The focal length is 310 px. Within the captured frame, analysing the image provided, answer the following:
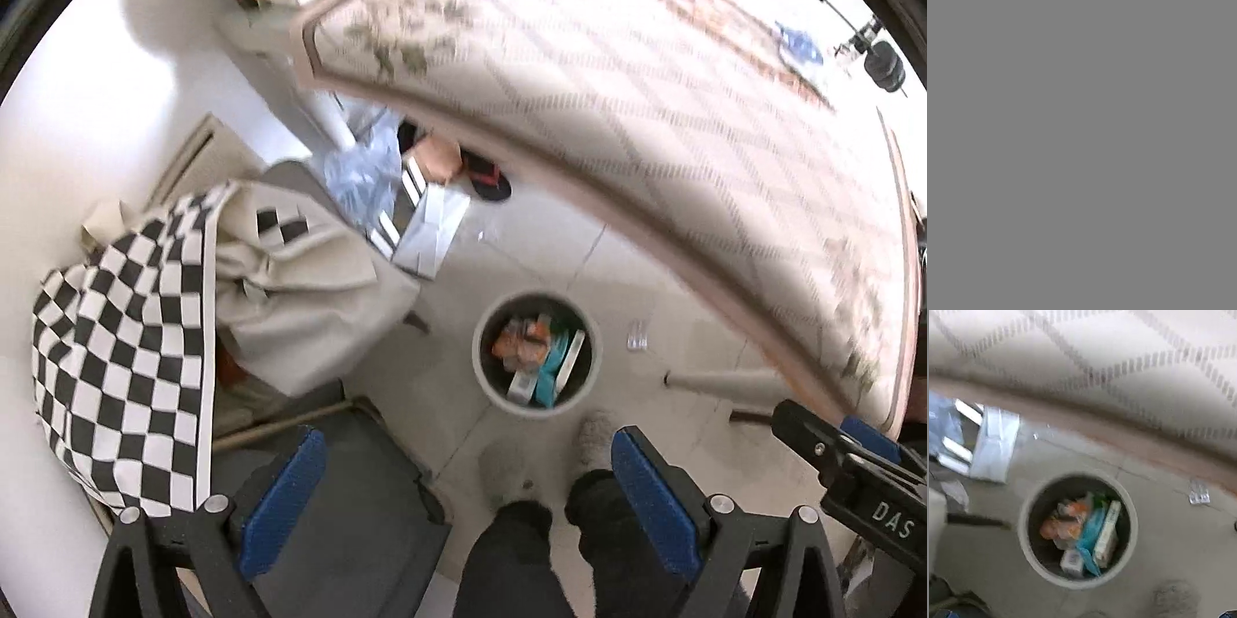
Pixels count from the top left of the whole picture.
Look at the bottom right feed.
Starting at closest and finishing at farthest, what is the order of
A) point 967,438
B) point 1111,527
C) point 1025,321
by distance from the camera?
point 1025,321
point 1111,527
point 967,438

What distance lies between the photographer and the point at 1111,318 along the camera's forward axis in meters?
0.191

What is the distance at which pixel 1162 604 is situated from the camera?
74.9 centimetres

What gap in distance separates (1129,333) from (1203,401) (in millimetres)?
63

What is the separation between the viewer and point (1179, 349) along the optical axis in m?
0.177

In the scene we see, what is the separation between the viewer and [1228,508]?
821 millimetres

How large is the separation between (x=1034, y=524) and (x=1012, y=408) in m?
0.474

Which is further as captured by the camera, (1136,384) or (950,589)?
(950,589)

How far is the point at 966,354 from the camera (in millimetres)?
214

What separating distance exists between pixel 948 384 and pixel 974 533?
789 millimetres

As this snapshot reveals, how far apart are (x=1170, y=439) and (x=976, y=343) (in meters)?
0.152

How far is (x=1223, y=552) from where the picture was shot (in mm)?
792

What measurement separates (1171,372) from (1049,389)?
79mm

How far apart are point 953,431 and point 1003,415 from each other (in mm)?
167

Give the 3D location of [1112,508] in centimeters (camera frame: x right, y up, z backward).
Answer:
(6.0, -9.1, -63.8)

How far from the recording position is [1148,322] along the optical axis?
0.610ft

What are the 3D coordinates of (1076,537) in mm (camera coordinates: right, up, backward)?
(-13, -142, -597)

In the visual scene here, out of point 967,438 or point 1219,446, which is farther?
point 967,438

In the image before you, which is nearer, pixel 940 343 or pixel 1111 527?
pixel 940 343

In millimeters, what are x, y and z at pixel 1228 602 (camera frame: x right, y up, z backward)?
(417, -378, -753)

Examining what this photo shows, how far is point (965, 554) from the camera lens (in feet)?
3.052

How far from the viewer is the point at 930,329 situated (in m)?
0.224

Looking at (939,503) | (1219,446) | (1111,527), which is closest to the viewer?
(1219,446)
